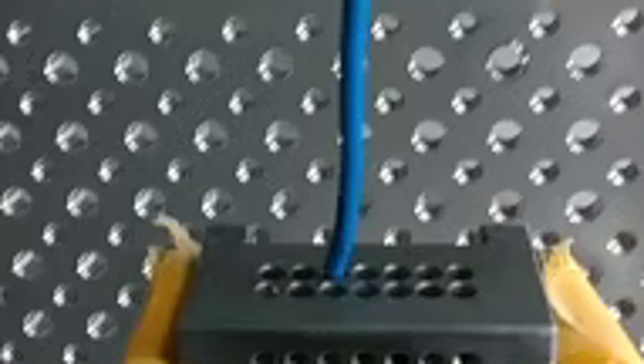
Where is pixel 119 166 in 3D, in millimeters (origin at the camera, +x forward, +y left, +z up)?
(289, 57, 4)

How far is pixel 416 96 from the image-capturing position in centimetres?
26.3

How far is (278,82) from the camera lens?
0.27 metres

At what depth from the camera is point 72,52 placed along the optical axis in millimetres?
275

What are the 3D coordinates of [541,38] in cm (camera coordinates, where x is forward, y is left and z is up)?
(25.2, -5.5, 3.6)

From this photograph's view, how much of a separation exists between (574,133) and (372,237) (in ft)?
0.20

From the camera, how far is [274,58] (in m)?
0.27

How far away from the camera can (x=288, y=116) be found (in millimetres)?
272

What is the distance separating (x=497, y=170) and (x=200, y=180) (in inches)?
3.22

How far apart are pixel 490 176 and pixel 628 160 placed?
36 millimetres

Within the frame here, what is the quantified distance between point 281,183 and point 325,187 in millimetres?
12

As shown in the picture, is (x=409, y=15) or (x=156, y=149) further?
(x=156, y=149)

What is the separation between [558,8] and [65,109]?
0.14 metres

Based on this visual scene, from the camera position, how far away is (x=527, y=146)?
263mm

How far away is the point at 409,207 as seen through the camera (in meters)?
0.28

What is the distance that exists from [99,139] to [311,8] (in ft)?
0.24

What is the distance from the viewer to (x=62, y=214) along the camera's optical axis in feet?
0.97

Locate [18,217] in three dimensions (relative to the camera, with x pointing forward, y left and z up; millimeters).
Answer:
(297, 88, -10)

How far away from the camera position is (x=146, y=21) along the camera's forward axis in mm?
269
